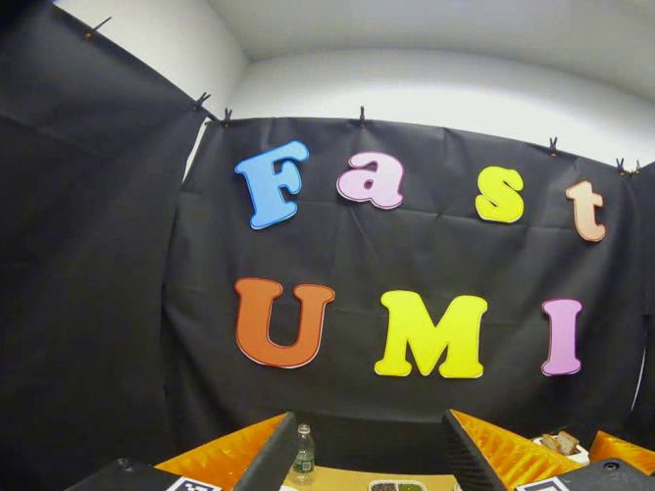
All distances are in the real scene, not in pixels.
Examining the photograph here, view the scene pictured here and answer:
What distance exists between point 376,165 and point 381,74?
90.6cm

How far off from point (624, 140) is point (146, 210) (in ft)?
6.696

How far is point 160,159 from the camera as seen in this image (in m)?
0.890

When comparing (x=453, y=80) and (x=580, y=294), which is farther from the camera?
(x=453, y=80)

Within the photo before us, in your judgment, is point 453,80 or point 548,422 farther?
point 453,80

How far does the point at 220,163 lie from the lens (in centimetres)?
106.3

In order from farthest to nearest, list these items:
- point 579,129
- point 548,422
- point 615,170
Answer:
point 579,129 → point 615,170 → point 548,422

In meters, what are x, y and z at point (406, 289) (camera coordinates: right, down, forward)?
(0.230, 0.146, 0.885)

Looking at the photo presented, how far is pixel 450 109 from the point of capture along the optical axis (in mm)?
1202

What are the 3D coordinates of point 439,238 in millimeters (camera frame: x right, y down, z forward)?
(338, -28, 907)

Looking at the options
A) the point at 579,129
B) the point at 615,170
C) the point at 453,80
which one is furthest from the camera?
the point at 453,80

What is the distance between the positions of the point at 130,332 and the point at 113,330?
63 millimetres

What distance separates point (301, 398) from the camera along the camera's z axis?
806 millimetres

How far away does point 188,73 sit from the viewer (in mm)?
1293

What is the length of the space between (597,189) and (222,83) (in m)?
1.945

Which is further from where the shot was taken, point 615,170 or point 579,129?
point 579,129

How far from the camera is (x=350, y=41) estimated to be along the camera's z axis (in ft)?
5.160

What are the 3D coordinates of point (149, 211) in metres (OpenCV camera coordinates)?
(-0.560, -0.134, 0.865)

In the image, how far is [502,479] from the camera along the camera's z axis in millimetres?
60

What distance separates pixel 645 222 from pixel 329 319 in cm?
120.8

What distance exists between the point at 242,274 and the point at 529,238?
926mm

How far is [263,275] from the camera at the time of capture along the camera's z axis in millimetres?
950

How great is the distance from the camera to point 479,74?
1351 millimetres
